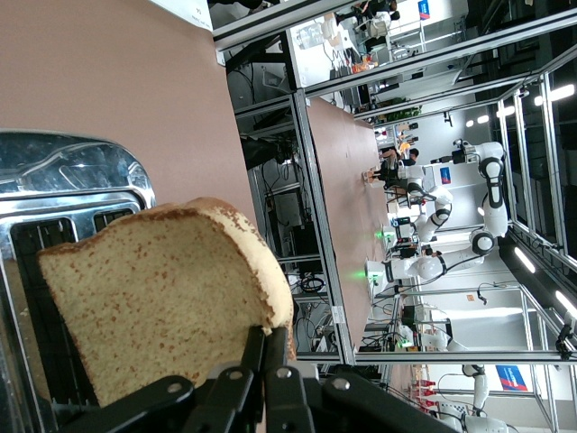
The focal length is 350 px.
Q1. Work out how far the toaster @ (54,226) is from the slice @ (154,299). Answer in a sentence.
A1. That's roughly 0.087 m.

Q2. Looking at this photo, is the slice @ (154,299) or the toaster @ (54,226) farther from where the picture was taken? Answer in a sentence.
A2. The farther one is the toaster.

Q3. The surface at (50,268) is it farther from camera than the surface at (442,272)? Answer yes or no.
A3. no

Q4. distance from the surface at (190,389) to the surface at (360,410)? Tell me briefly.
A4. Around 0.053 m, point to point.

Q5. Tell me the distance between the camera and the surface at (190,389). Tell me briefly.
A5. Depth: 0.110 m.

